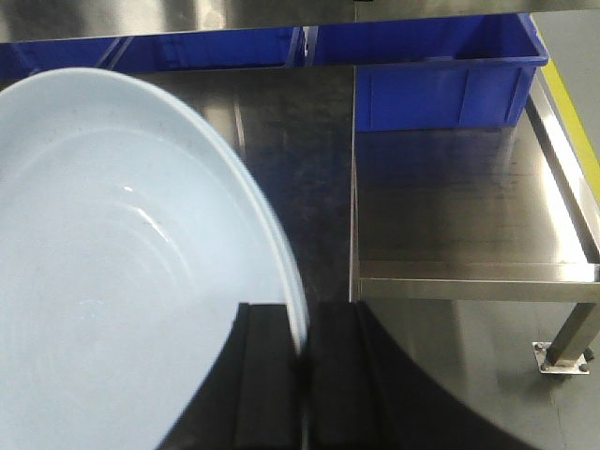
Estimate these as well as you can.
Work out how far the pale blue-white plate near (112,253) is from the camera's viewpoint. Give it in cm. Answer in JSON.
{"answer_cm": 17.9}

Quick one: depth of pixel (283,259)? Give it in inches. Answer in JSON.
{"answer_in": 4.3}

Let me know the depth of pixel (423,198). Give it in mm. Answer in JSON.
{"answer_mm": 881}

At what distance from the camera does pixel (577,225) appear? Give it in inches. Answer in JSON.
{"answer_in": 31.2}

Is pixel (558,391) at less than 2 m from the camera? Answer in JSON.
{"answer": true}

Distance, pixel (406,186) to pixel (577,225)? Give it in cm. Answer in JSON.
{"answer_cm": 29.6}

